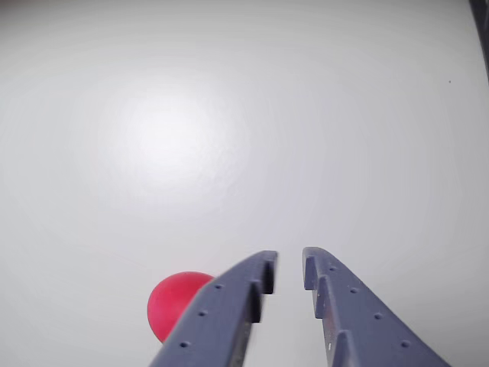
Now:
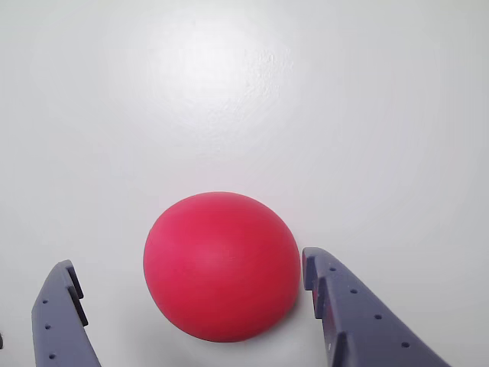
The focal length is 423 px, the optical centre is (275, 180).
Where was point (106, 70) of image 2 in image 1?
[90, 212]
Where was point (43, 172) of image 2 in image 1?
[69, 286]
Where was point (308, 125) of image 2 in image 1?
[226, 219]
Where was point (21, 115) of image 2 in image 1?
[41, 251]
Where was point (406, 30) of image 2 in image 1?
[279, 127]
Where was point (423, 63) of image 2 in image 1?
[297, 149]
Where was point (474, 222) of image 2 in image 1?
[363, 249]
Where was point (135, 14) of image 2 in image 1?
[96, 168]
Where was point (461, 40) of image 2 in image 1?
[325, 118]
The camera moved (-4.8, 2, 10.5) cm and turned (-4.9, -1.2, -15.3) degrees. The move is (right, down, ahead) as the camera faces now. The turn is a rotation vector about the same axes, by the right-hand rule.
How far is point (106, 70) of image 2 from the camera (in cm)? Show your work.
Same point in image 1: (90, 212)
Lens distortion: too large to triangulate
Depth ≈ 20.2 cm
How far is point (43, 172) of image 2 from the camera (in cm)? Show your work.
Same point in image 1: (69, 286)
Lens distortion: too large to triangulate
Depth ≈ 19.8 cm
